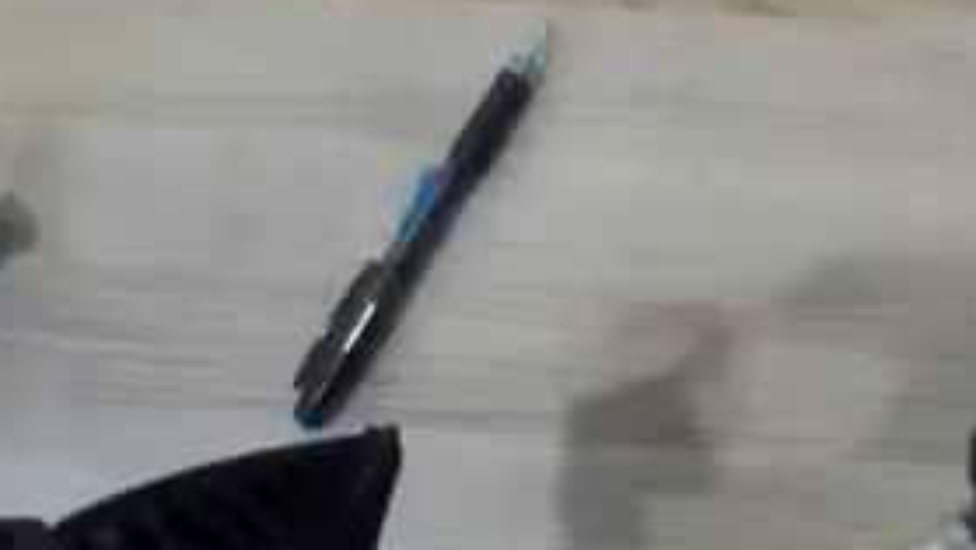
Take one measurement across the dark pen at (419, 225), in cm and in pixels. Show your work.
Physical size ≈ 14.1 cm
Edge pixels: (299, 423), (535, 38)
Size in the image = √((535 − 299)² + (423 − 38)²) = 452 px
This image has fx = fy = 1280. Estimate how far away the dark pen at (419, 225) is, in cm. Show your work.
Depth = focal length × physical size / size in the image = 1280 × 14.1 / 452 = 39.9 cm
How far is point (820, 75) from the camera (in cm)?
40.0
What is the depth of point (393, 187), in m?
0.405
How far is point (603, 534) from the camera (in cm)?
40.0
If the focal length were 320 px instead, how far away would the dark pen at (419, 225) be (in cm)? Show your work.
Depth = focal length × physical size / size in the image = 320 × 14.1 / 452 = 10.0 cm
